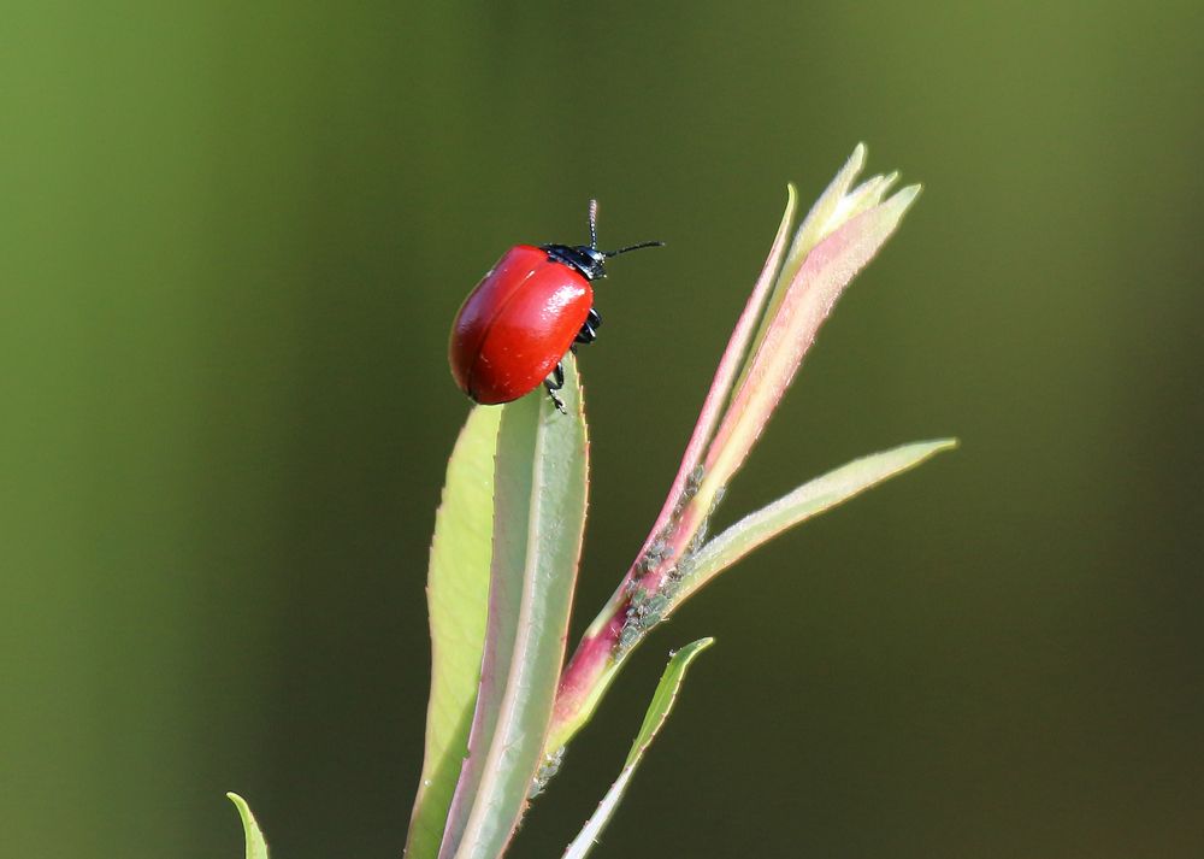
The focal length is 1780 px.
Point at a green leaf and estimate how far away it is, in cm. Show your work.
Pixel: (802, 509)
Endpoints: (674, 598), (954, 439)
Apparent size = √((954 − 674)² + (598 − 439)²) = 322 px
Actual size ≈ 1.6 cm
Depth = focal length × actual size / apparent size = 1780 × 1.6 / 322 = 8.8 cm
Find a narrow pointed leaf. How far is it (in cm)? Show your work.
Pixel: (731, 365)
Endpoints: (641, 553), (796, 192)
Apparent size = √((796 − 641)² + (553 − 192)²) = 393 px
Actual size ≈ 2.0 cm
Depth = focal length × actual size / apparent size = 1780 × 2.0 / 393 = 9.1 cm
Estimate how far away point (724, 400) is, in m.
0.092
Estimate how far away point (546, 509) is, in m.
0.085
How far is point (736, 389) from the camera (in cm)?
8.9
